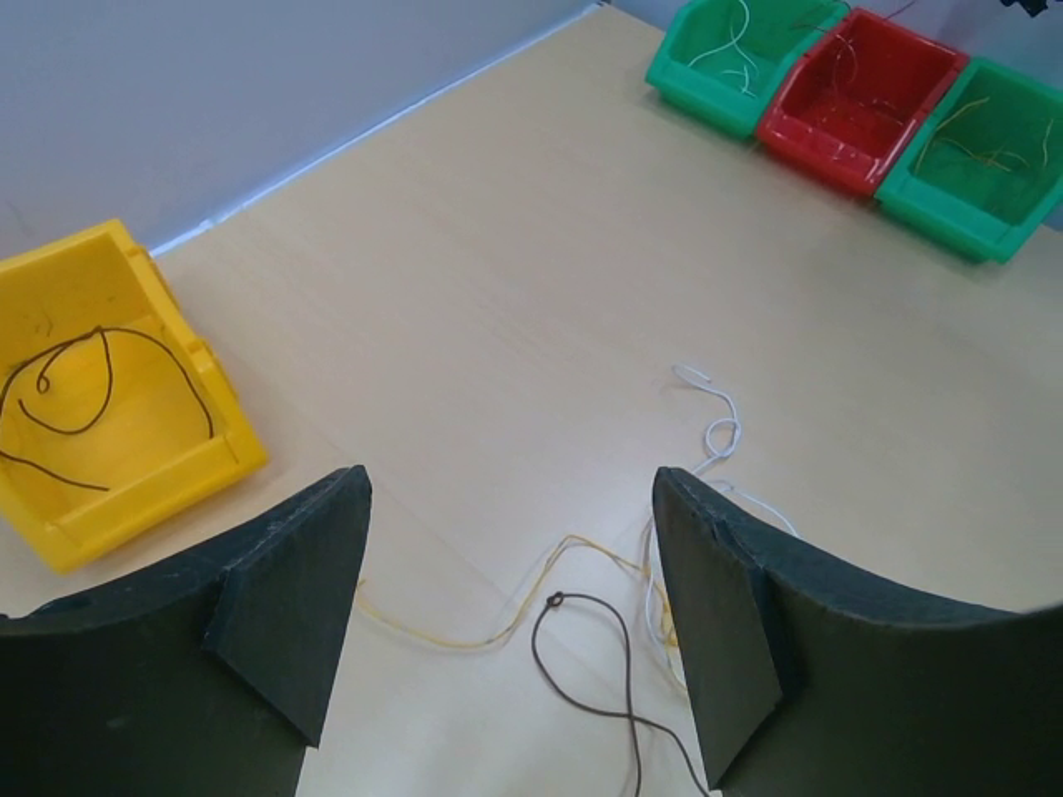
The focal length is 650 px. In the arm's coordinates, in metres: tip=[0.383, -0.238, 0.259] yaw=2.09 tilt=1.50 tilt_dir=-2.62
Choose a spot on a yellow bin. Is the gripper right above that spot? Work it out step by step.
Yellow bin: at (123, 424)
Where the gripper would land: (498, 698)
Error right in the picture ≈ -0.243 m
Error up in the picture ≈ 0.154 m
Picture right, in the arm's axes = (cos(yaw), sin(yaw)) = (cos(2.09), sin(2.09)) = (-0.496, 0.868)
Picture up, in the arm's axes = (-sin(yaw), cos(yaw)) = (-0.868, -0.496)
Move = error right × picture right + error up × picture up = -0.243 × (-0.496, 0.868) + 0.154 × (-0.868, -0.496) = (-0.013, -0.287) m
Goal = tip + move = (0.383, -0.238) + (-0.013, -0.287) = (0.370, -0.525) m
Distance to move = √((-0.013)² + (-0.287)²) = 0.287 m
Lined up (within 0.02 m)? 0.287 ≥ 0.02, so no
